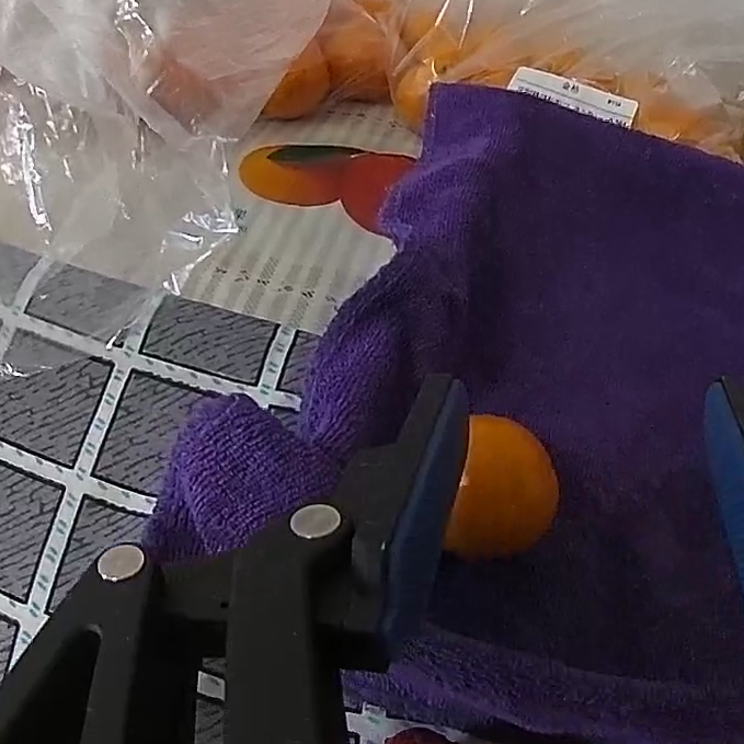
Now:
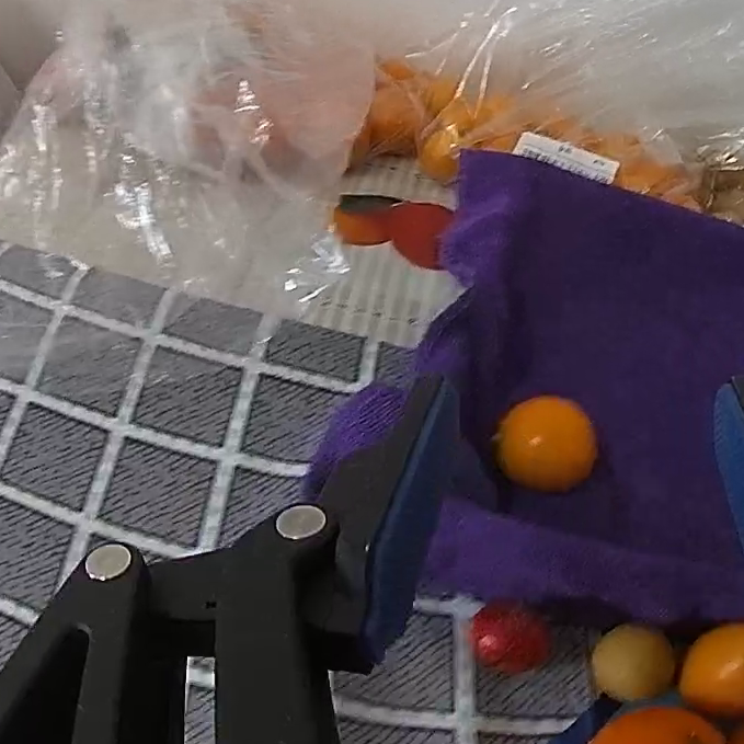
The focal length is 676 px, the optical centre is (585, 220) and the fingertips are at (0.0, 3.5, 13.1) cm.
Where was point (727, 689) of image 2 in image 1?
out of view
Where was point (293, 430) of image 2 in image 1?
[162, 449]
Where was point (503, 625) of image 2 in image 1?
out of view
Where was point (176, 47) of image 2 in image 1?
out of view
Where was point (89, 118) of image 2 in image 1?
out of view
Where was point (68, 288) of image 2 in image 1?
out of view
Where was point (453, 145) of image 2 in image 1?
[430, 81]
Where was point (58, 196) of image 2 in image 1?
out of view
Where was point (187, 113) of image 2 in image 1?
[96, 44]
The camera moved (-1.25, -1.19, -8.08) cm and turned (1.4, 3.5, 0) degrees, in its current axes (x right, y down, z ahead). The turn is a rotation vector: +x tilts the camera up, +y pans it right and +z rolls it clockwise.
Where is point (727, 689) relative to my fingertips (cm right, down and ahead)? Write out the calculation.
In image 1: out of view, so can't triangulate
Depth: about 15.4 cm
Right of the camera: about 4.0 cm
Down from the camera: about 13.3 cm
From the fingertips = (right, down, depth) - fingertips = (4.0, 13.3, 15.4) - (0.0, 3.5, 13.1) = (4.0, 9.8, 2.3) cm
If I closed now, would that point be between the fingertips? no
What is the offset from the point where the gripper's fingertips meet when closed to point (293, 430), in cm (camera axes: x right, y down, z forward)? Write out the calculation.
In image 1: (162, 449)
Lens distortion: too large to triangulate
Depth: about 21.1 cm
Right of the camera: about -10.2 cm
Down from the camera: about 7.3 cm
From the fingertips = (right, down, depth) - fingertips = (-10.2, 7.3, 21.1) - (0.0, 3.5, 13.1) = (-10.2, 3.8, 8.0) cm
If I closed now, would that point be between the fingertips? no
